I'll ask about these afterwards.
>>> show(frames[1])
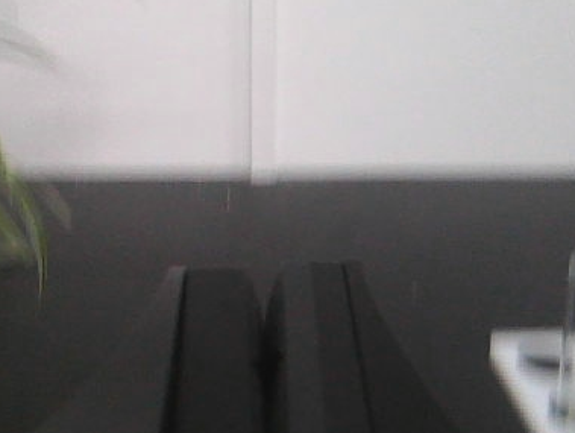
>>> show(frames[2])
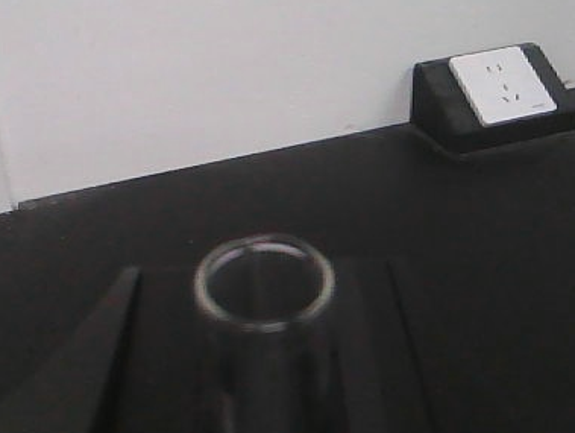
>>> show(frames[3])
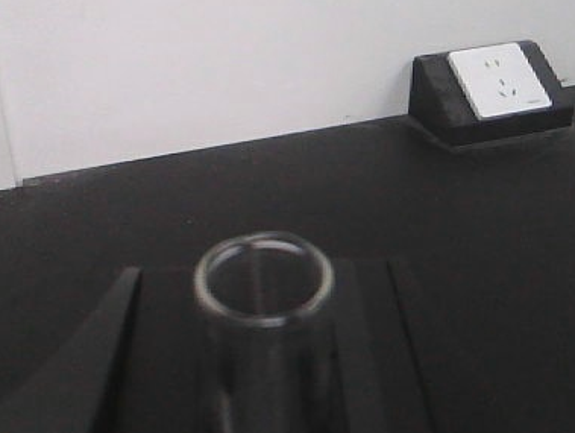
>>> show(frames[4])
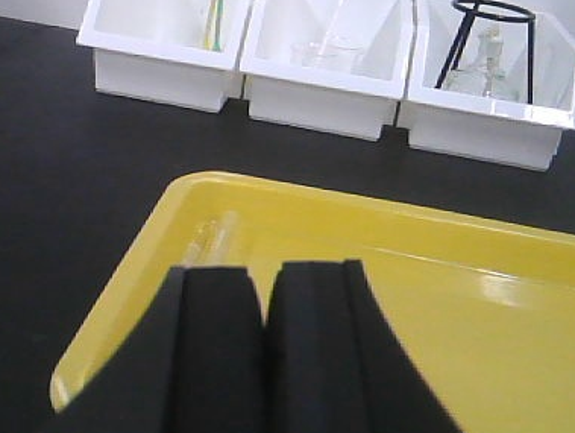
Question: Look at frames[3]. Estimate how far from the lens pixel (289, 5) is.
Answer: Pixel (289, 5) sits about 28.4 in away.

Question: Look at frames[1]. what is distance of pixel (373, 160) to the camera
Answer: I'd estimate 33.4 in.

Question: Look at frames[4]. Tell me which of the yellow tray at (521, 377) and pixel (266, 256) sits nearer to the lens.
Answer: The yellow tray at (521, 377) is closer to the camera.

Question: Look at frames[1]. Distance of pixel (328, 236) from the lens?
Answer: I'd estimate 27.0 in.

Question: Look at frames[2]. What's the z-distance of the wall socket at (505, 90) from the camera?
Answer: Maybe 30.4 in.

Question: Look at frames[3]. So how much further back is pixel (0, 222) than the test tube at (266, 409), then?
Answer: It's 22.0 in farther away.

